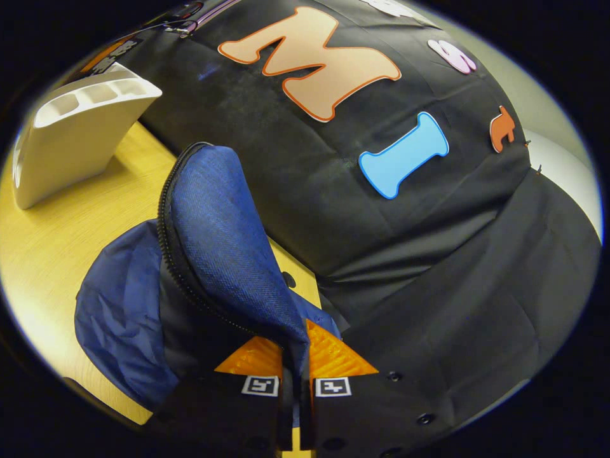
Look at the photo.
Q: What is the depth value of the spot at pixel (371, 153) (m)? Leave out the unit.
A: 0.401
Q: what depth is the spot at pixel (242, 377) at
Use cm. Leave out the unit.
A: 6.1
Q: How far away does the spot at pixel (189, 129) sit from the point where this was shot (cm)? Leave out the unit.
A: 37.2
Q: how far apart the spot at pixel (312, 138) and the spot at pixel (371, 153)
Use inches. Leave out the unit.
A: 5.2
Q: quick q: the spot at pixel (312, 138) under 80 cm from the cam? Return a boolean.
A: True
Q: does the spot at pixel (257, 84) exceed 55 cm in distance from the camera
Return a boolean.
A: False
